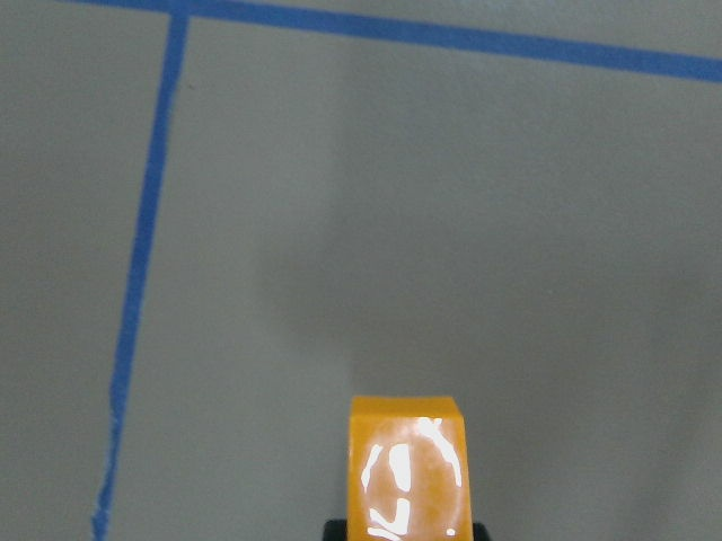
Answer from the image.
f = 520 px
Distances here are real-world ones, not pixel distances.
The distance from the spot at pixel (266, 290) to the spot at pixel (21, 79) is 165 millimetres.
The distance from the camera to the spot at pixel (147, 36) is 253 millimetres.
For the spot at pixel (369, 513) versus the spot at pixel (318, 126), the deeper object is the spot at pixel (318, 126).
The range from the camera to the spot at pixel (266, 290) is 247 millimetres.
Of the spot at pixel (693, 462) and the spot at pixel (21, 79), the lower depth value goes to the spot at pixel (693, 462).
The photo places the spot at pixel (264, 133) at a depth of 247 millimetres.
